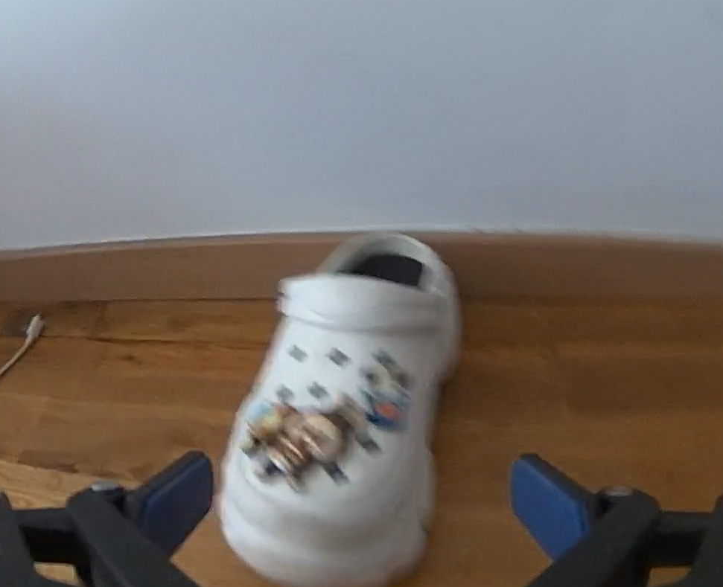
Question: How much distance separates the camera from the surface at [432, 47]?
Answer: About 32.6 cm.

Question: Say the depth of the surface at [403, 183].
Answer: About 38.6 cm.

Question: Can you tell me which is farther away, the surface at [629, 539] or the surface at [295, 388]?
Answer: The surface at [295, 388].

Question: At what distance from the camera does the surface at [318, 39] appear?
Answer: About 33.0 cm.

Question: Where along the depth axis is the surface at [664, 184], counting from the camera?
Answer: About 35.9 cm.

